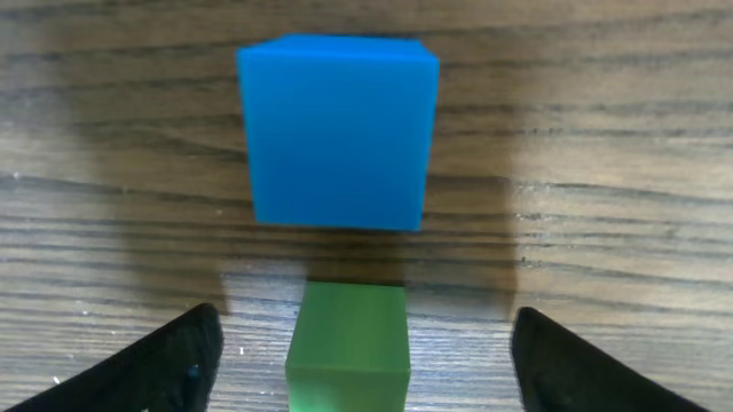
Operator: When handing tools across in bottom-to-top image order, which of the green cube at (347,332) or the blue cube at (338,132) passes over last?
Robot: the blue cube
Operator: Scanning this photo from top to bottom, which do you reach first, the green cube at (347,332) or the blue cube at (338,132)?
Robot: the blue cube
